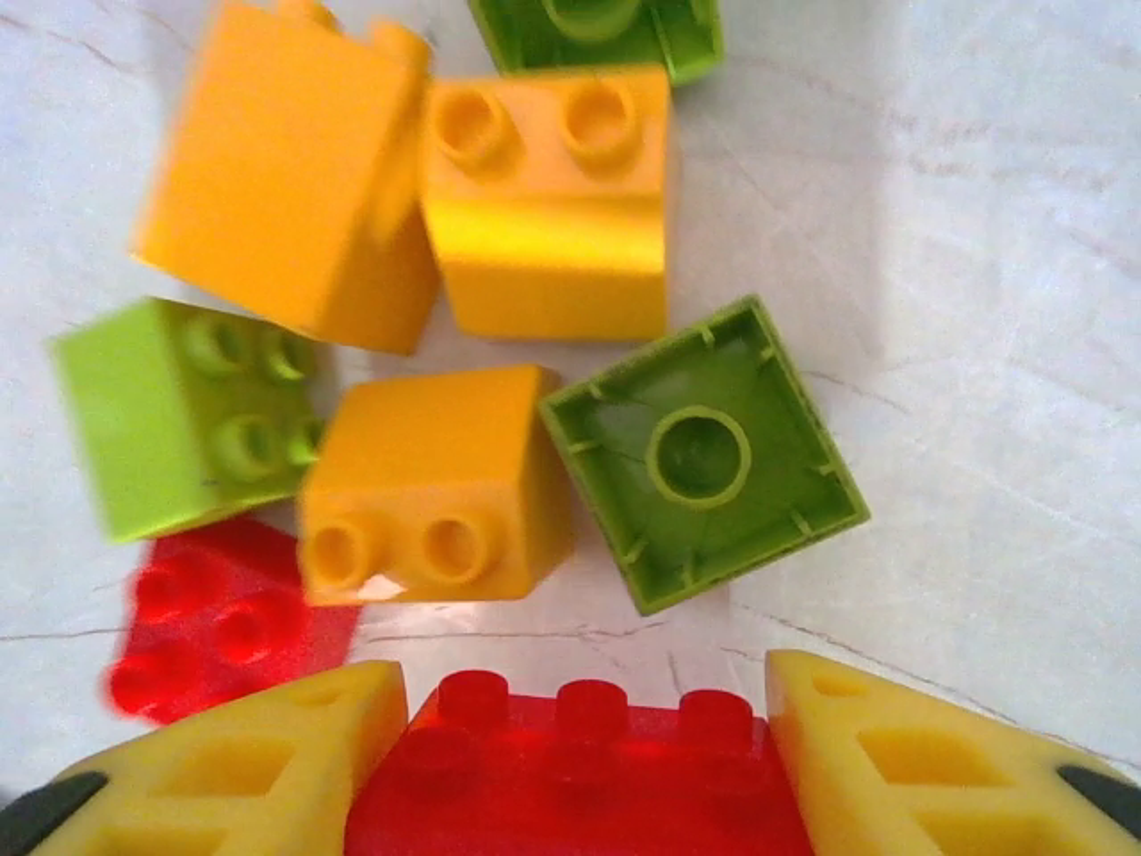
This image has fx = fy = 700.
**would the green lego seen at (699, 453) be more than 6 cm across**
No

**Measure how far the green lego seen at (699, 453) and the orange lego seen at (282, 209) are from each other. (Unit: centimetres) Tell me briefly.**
Somewhere around 6.4 cm.

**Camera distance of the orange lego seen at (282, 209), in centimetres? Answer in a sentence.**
I'd say 9.3 cm.

